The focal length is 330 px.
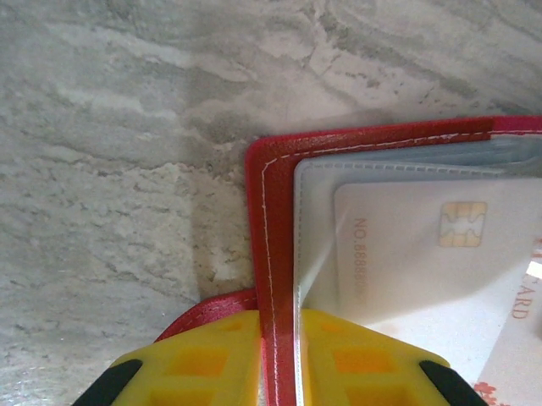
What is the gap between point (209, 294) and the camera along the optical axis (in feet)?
0.28

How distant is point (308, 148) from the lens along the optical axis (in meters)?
0.07

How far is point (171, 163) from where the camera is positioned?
2.67 inches

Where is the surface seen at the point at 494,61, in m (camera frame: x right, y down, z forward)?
(0.052, -0.034, 0.077)

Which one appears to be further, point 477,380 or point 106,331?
point 477,380

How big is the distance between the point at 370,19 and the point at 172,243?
6.3cm

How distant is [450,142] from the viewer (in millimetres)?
79

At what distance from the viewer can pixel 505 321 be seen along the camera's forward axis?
10.2 cm

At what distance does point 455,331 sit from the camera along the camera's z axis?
100 mm

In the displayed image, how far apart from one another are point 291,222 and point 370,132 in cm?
2.7

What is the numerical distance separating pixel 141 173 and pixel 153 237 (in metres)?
0.02

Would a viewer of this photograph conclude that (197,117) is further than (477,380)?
No

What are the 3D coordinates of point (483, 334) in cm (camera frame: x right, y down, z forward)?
(6.5, 4.1, 10.3)

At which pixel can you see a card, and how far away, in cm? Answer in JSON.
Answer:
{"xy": [406, 254], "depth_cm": 8.6}

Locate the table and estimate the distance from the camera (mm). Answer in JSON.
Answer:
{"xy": [127, 127], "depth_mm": 62}

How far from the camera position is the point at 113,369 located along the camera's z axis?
60 millimetres

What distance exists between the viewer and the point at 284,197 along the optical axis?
7.6 cm

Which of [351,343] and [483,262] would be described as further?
[483,262]

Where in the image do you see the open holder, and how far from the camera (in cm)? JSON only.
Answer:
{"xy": [273, 220], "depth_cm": 7.7}
